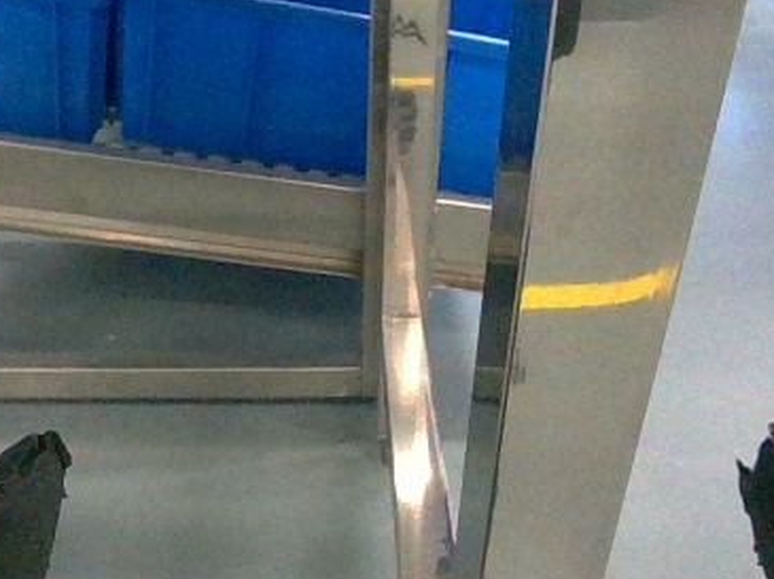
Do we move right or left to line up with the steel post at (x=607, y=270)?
Right.
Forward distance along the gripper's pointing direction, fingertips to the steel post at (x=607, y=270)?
10.0 centimetres.
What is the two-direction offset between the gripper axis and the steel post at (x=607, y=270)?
Right by 5.7 centimetres and down by 3.2 centimetres.
